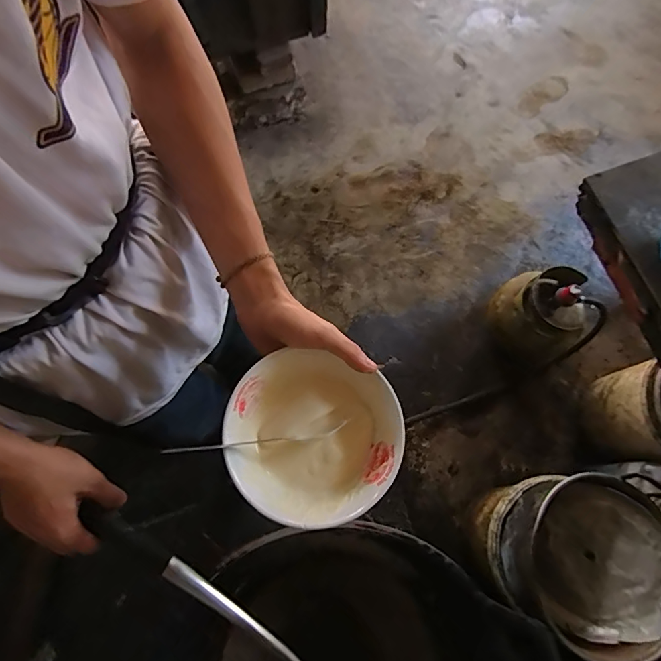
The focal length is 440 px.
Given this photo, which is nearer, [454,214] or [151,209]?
[151,209]

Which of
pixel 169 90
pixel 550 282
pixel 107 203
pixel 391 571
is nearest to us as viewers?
pixel 107 203

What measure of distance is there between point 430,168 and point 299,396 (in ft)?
5.228

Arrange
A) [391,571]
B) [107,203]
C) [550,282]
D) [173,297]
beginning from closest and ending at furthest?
[107,203], [173,297], [391,571], [550,282]

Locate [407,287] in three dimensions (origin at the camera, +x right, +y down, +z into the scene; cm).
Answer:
(28.8, -15.9, 163.2)

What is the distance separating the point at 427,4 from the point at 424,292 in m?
1.581

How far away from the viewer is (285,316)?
15.24 inches

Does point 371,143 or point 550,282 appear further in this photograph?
point 371,143

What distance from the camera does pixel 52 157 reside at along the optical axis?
24.4cm

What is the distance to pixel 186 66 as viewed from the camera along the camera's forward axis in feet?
1.187

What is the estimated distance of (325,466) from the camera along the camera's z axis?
1.342ft

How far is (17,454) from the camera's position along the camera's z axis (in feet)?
1.251

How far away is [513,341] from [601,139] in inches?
43.61

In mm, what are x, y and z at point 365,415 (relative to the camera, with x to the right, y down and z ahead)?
(34, 81, 417)

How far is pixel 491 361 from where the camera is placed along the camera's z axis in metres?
1.513

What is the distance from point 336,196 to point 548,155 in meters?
0.935

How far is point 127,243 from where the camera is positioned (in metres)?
0.388

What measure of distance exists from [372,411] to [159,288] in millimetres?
230

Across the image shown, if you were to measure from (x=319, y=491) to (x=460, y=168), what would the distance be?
1701mm

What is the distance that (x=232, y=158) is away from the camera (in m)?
0.392

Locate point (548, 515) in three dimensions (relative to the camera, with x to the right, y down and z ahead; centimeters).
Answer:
(51.6, 43.8, 102.0)

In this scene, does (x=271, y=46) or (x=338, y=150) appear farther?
(x=338, y=150)

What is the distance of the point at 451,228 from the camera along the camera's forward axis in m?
1.671
